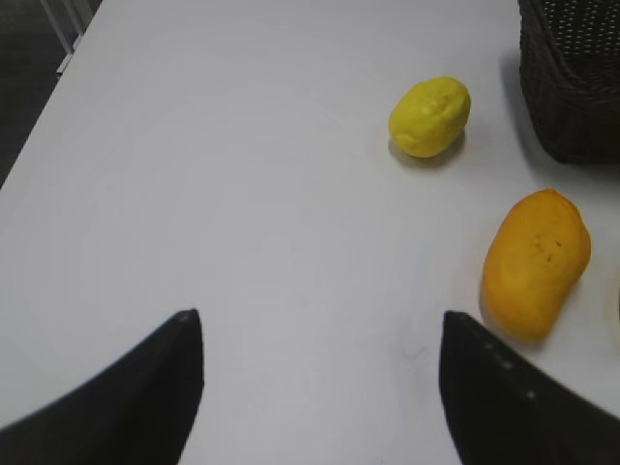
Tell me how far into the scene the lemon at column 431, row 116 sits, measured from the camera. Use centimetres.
I'd say 40.9cm.
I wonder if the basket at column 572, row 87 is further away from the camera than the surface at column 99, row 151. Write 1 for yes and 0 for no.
0
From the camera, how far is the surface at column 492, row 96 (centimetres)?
Roughly 51.6cm from the viewpoint.
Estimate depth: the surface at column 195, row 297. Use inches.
It's roughly 14.2in from the lens.
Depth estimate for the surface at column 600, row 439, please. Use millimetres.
67mm, roughly.
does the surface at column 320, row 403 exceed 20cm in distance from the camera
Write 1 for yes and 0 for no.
1
